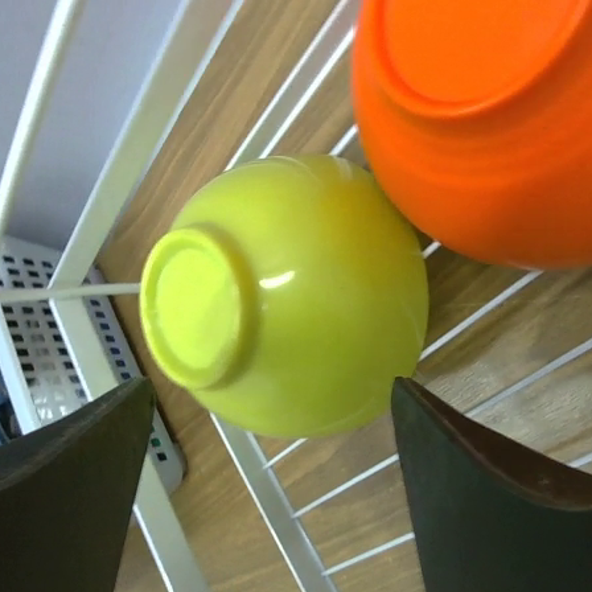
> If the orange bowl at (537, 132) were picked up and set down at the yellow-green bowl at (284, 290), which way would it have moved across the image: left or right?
left
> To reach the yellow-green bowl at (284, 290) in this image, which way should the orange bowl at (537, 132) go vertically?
down
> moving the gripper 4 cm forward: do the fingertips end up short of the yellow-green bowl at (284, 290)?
No.
